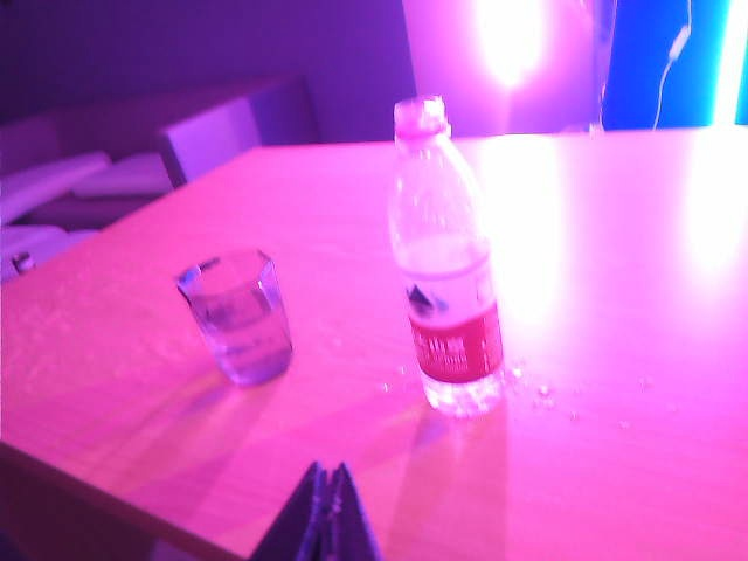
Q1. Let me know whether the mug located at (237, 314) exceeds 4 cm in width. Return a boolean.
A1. True

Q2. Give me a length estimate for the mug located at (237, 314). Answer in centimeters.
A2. 12.2 cm

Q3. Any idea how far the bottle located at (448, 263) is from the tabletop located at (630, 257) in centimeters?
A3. 29.3 cm

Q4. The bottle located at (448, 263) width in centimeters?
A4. 6.0 cm

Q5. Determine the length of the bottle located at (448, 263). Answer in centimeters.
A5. 23.0 cm

